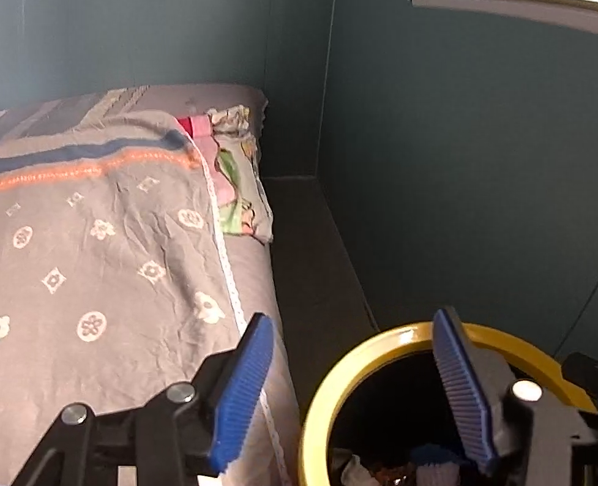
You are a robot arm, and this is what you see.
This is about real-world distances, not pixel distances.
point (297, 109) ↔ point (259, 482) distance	160 cm.
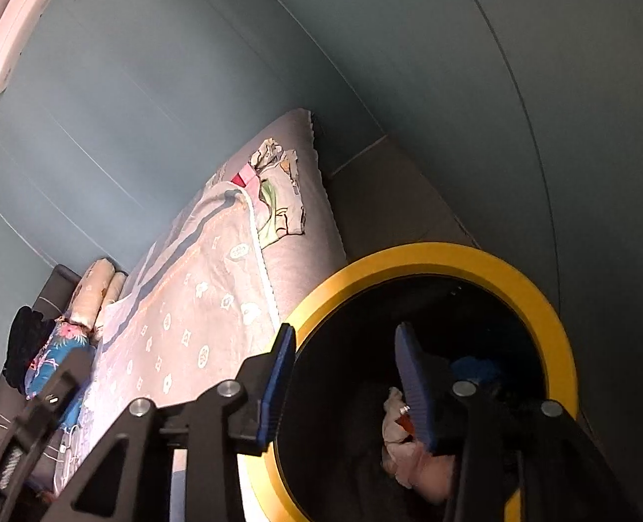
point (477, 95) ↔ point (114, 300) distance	233 cm.
